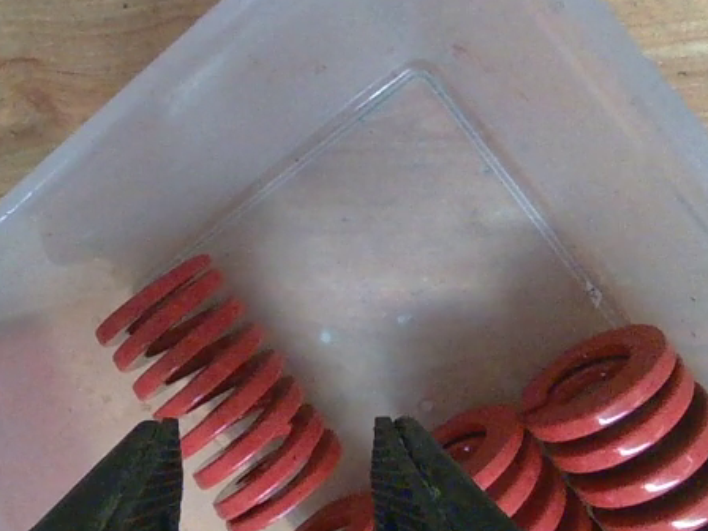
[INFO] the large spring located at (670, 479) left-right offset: Right by 64 millimetres.
